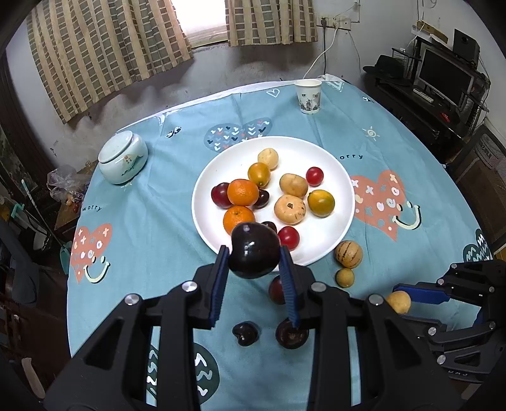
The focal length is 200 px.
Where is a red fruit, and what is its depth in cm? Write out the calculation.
Location: (288, 236)
Edges: (280, 229), (297, 245)
Size in the image = √((297 − 280)² + (245 − 229)²) = 23 px
Actual size ≈ 3.1 cm
Distance from the camera = focal length × actual size ÷ size in the image = 200 × 3.1 ÷ 23 = 27.0 cm
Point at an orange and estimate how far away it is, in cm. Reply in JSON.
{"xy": [237, 214], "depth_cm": 26.0}
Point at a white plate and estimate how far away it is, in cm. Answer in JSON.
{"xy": [320, 234], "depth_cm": 26.8}
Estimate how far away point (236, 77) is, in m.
0.94
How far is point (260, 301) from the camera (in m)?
0.23
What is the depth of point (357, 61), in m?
0.91
